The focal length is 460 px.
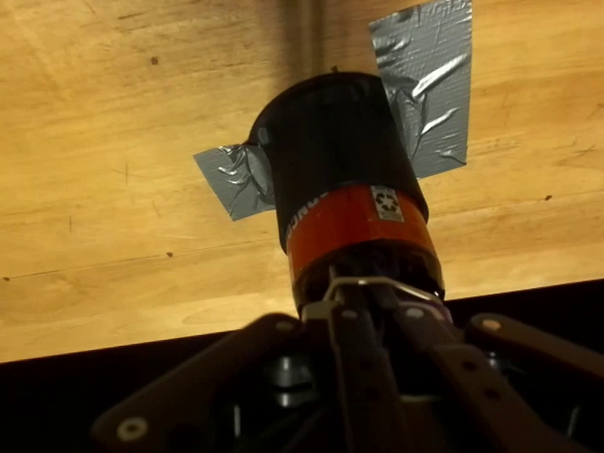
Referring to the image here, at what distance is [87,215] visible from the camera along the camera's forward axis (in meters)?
0.312

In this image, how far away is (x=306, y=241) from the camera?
0.684 ft

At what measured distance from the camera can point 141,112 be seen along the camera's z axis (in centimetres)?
25.0

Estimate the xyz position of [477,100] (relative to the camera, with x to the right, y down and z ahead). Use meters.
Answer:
(0.102, -0.074, 0.279)

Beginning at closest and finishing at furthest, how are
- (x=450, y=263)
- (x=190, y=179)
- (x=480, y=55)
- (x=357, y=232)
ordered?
(x=357, y=232), (x=480, y=55), (x=190, y=179), (x=450, y=263)

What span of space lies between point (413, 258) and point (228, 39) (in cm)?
13.6

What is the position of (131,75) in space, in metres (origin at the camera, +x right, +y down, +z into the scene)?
(-0.088, -0.077, 0.231)

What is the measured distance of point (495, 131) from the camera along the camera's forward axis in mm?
300

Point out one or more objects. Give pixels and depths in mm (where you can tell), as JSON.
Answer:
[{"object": "cup", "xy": [350, 189], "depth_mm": 212}, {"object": "rubber band", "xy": [370, 281]}]

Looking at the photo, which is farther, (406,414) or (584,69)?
(584,69)

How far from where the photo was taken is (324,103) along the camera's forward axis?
0.243m

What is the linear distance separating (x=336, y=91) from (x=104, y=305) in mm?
293

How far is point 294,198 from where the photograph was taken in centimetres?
22.6

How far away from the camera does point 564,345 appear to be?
11.6 centimetres

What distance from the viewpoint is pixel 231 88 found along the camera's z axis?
0.247m

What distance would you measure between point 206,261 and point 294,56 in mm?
195

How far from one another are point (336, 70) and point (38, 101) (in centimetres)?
15.9

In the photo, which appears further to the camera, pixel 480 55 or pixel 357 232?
pixel 480 55
